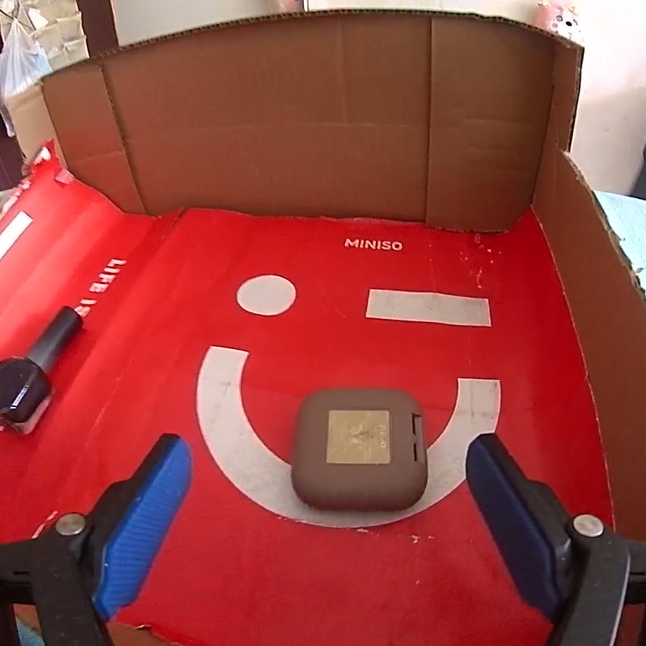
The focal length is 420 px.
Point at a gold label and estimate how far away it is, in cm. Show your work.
Pixel: (359, 447)
Edge pixels: (327, 437), (390, 437)
Size in the image = 390 - 327 = 63 px
True size ≈ 2.3 cm
Distance = focal length * true size / size in the image = 420 * 2.3 / 63 = 15.3 cm
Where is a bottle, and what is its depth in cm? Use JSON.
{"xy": [50, 352], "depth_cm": 19.1}
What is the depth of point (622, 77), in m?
0.900
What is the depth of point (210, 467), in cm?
16.1
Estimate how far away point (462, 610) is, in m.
0.115
